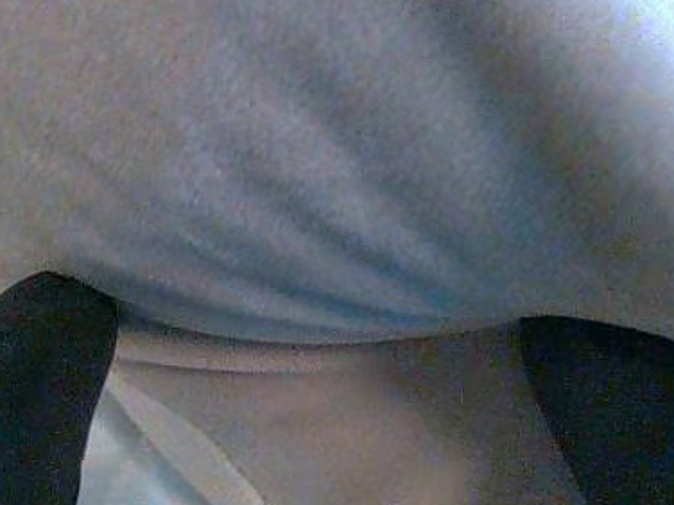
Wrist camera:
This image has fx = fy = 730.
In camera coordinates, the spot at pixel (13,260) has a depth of 8.6cm.
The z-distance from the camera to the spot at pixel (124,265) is 7.8cm.
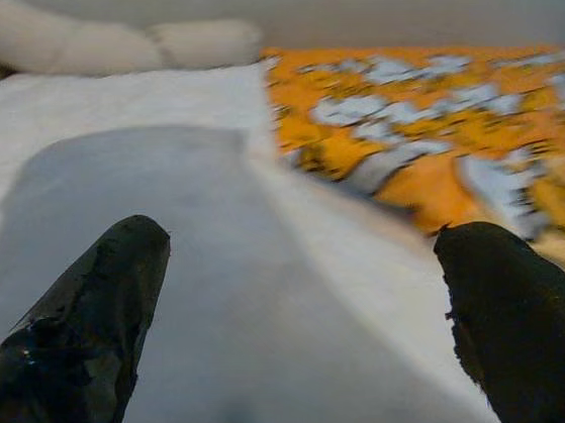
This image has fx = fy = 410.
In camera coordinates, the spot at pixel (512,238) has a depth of 8.8cm.
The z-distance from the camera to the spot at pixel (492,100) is 79.4cm.
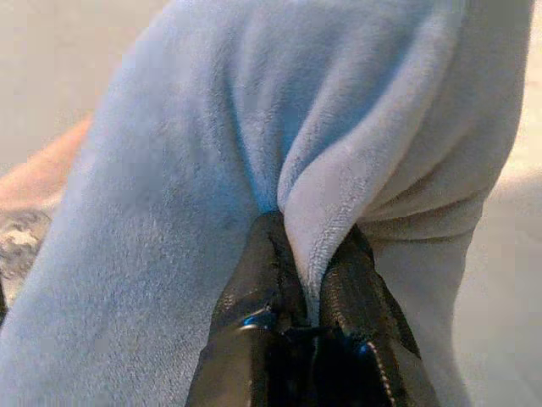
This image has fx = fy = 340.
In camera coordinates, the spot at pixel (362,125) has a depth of 7.5cm.
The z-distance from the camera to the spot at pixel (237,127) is 9.5cm.
